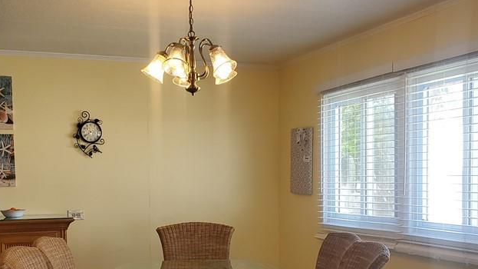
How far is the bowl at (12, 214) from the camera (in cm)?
411.5
